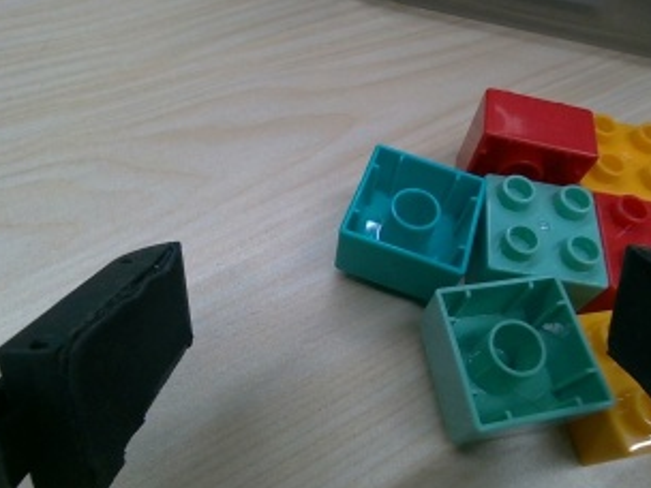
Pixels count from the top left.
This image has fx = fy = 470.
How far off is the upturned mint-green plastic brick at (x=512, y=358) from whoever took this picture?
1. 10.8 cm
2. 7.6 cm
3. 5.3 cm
1

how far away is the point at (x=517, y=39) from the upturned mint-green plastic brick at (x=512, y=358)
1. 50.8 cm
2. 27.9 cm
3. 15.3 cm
3

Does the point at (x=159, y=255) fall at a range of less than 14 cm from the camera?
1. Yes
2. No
1

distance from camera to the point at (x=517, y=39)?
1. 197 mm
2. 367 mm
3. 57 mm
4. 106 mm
1

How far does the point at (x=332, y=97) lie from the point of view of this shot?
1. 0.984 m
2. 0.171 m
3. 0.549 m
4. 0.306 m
2

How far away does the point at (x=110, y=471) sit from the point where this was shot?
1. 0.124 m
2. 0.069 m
2

